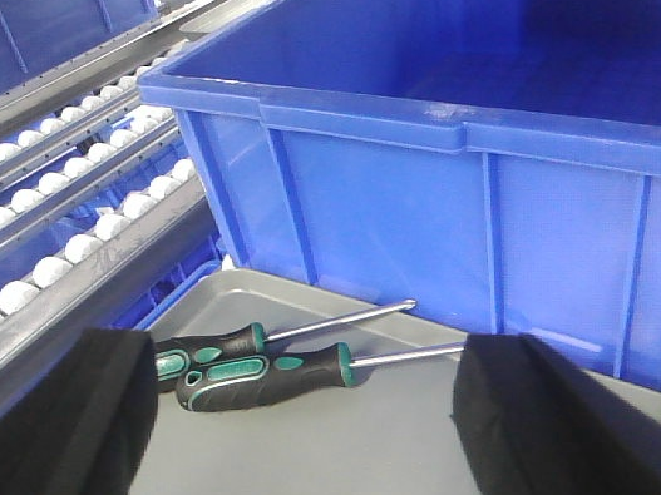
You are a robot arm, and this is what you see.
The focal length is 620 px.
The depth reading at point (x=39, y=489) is 7.2 centimeters.
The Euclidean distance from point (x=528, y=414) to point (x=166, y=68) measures 37.5 centimeters.
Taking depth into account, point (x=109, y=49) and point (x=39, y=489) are 103.3 centimeters apart.
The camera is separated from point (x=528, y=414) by 9.3 centimeters.
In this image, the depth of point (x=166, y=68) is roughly 41.0 centimeters.
